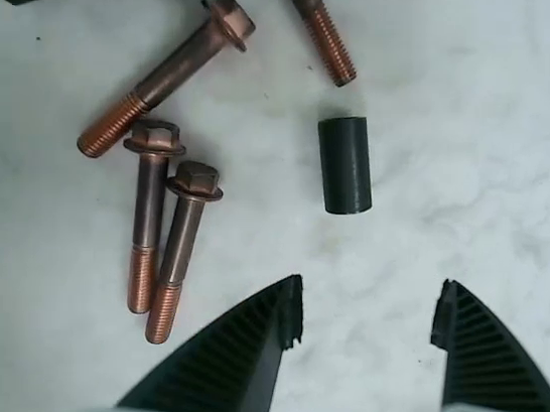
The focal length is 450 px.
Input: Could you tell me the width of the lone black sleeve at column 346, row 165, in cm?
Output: 1.7 centimeters
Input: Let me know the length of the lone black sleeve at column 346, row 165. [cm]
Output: 3.4 centimeters
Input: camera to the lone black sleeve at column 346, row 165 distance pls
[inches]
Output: 6.3 inches
